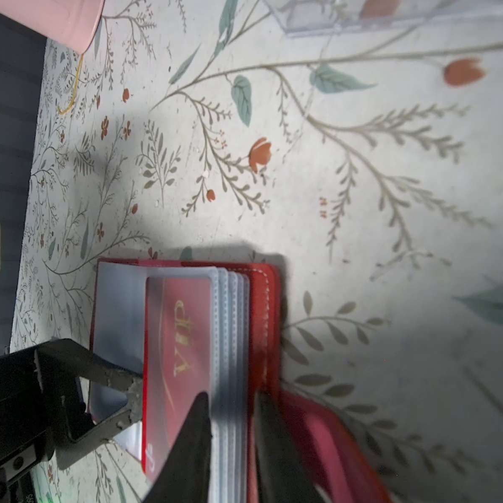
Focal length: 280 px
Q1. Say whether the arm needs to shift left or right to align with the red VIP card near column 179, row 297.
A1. Left.

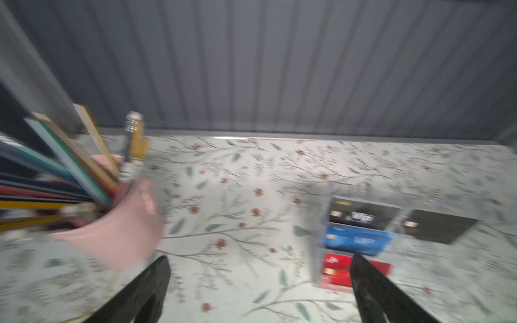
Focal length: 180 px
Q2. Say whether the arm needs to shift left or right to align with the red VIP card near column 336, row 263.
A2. Right.

